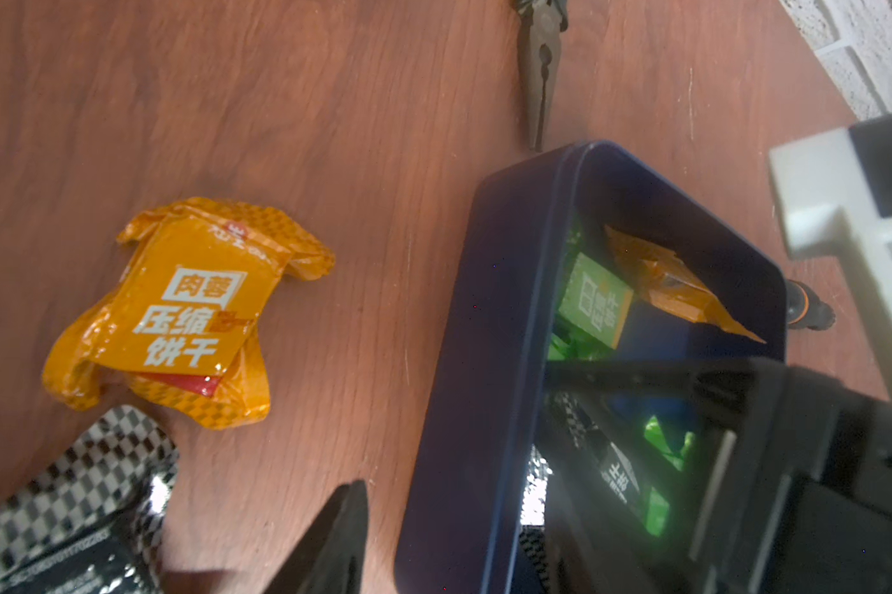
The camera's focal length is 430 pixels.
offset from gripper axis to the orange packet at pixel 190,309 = left 7 cm / up 2 cm
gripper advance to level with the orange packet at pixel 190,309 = 3 cm
